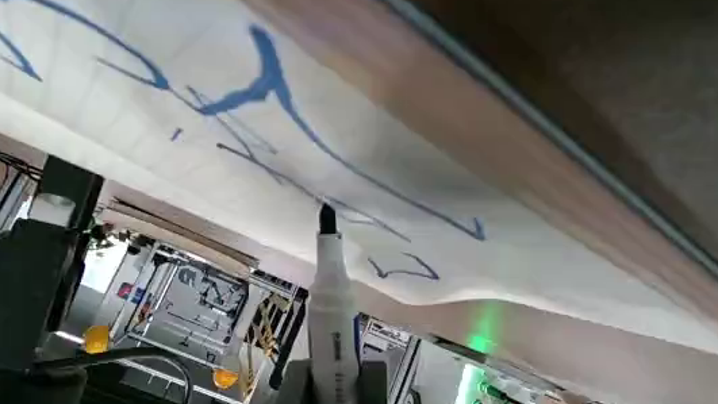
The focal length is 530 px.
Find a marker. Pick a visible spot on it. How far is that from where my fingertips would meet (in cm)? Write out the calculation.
Where the fingertips would meet: at (340, 381), depth ~ 15.6 cm
Marker: at (330, 303), depth ~ 13.5 cm
Forward = object depth - fingertip depth = 13.5 - 15.6 = -2.1 cm
Right of the fingertips ~ -0.1 cm
Down from the fingertips ~ -2.8 cm
Total distance = sqrt(forward**2 + right**2 + down**2) = sqrt((-2.1)**2 + (-0.1)**2 + (-2.8)**2) = 3.5 cm
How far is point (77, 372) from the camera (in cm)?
27.6
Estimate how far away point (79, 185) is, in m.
0.252
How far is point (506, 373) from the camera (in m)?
0.808
